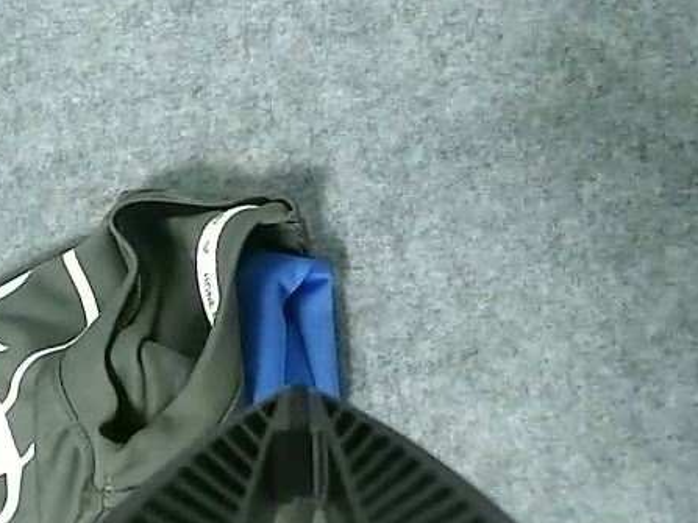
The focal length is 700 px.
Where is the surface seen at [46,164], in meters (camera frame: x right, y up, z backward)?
(-0.135, 0.043, -0.318)

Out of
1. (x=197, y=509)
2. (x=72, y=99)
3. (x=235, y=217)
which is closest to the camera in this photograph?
(x=197, y=509)

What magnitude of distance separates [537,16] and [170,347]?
0.612ft

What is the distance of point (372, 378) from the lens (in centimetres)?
28.4

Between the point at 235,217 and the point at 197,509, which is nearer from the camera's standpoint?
the point at 197,509

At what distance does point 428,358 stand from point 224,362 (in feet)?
0.297

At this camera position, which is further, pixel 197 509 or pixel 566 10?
pixel 566 10

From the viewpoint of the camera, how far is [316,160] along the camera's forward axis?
29.2 centimetres

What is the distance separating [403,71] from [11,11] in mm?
182

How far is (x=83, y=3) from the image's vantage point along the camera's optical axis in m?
0.318

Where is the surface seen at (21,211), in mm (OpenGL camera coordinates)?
(-148, 22, -320)

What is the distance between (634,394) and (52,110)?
272 millimetres

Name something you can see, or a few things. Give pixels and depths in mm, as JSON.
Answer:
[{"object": "dark grey shirt", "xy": [56, 412], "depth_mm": 234}, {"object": "folded blue shirt", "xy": [283, 320], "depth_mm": 256}]

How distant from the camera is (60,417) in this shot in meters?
0.234

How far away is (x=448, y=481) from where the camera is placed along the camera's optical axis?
0.100 m

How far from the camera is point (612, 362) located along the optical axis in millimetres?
266

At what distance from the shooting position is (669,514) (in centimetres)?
25.9

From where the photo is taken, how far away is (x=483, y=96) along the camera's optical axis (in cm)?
28.0
